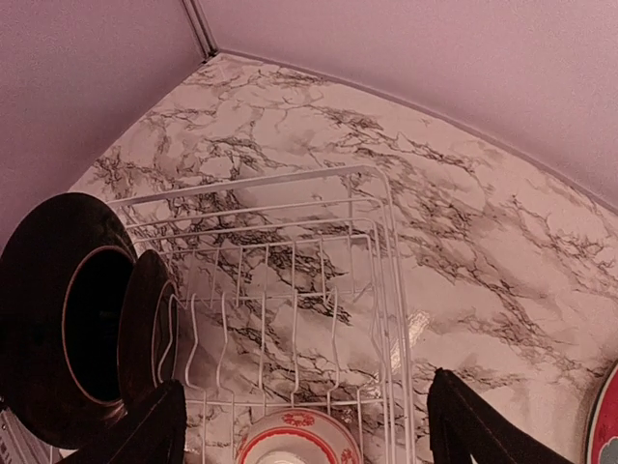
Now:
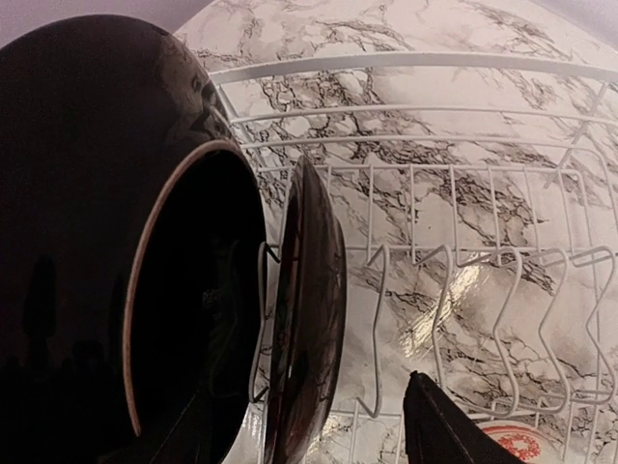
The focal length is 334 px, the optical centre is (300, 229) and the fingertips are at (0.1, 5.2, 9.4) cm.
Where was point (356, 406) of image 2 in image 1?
[215, 402]
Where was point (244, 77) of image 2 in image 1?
[147, 200]
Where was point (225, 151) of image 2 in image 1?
[111, 250]
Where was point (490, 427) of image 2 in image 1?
[285, 409]
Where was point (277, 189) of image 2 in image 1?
[169, 266]
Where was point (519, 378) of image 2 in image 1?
[324, 383]
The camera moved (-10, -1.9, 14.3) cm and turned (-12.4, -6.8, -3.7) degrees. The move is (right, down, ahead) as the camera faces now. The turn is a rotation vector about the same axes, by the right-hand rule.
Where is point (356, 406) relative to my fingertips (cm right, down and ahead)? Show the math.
In image 1: (215, 402)
Lens distortion: too large to triangulate
Depth by eye ≈ 20.8 cm
Right of the camera ≈ 3.9 cm
Down from the camera ≈ 12.3 cm
From the fingertips = (right, down, depth) - fingertips = (3.9, 12.3, 20.8) - (0.1, 5.2, 9.4) = (3.8, 7.1, 11.4) cm
Is that point where the fingertips would close? no
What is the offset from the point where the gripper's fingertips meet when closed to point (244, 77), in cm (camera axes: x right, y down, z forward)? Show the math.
In image 1: (147, 200)
Lens distortion: too large to triangulate
Depth by eye ≈ 17.8 cm
Right of the camera ≈ -3.3 cm
Down from the camera ≈ -8.8 cm
From the fingertips = (right, down, depth) - fingertips = (-3.3, -8.8, 17.8) - (0.1, 5.2, 9.4) = (-3.4, -14.0, 8.4) cm
Is that point where the fingertips would close? no
